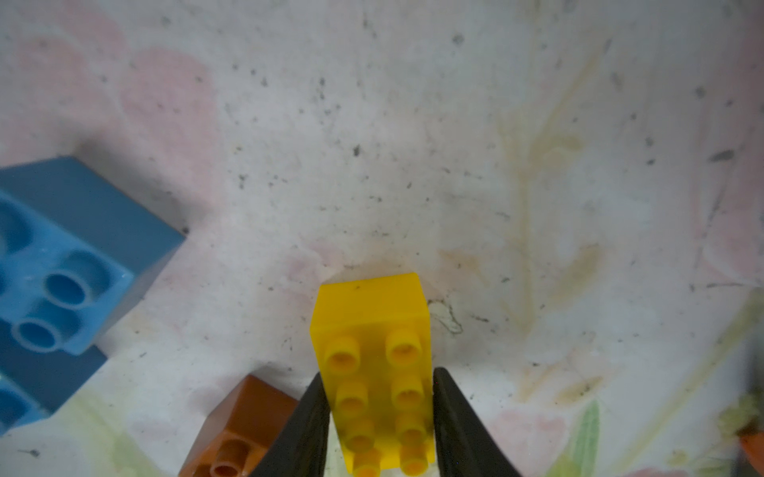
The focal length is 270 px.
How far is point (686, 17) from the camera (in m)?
0.06
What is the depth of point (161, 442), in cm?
11.3
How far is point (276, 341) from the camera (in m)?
0.10
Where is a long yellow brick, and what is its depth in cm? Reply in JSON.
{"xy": [373, 310], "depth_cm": 7.4}
